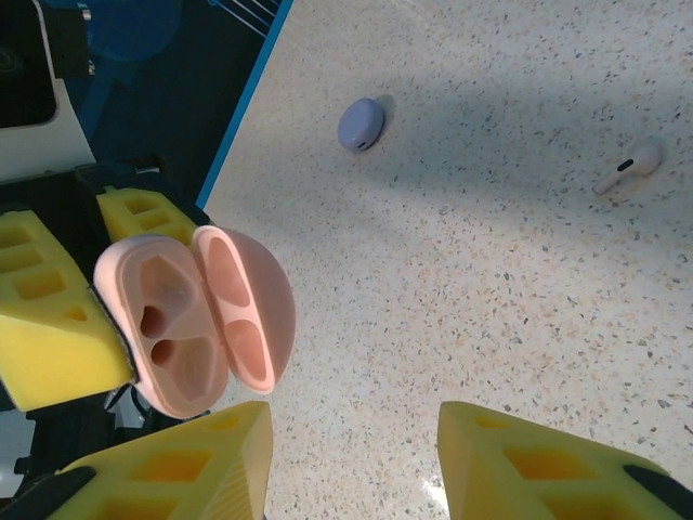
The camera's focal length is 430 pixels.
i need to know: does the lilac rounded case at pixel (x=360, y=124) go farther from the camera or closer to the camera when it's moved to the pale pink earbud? Closer
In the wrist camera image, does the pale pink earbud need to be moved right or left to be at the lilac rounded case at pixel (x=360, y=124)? Left
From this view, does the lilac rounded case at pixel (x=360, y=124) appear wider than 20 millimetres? Yes
